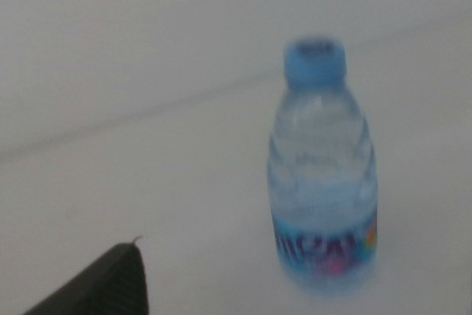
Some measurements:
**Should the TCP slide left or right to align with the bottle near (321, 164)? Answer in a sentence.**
For alignment with the bottle near (321, 164), the direction of travel is right.

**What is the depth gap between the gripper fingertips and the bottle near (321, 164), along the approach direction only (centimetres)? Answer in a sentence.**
Along where the gripper points, the separation between its tips and the bottle near (321, 164) is 15.6cm.

